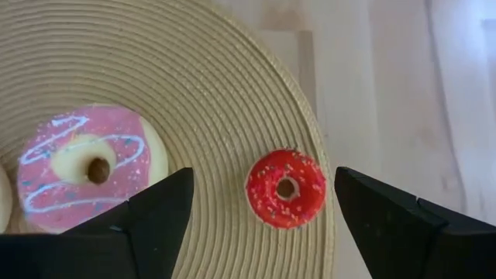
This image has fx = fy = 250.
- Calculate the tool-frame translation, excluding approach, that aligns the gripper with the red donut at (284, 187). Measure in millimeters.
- The alignment correction needed for the red donut at (284, 187) in the tool frame is 13 mm to the right and 29 mm down.
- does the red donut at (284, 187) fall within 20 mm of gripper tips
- no
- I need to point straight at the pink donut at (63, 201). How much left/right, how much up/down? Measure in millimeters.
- That's 111 mm to the left and 25 mm down.
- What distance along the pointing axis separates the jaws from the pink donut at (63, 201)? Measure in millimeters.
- I'd say 19 mm.
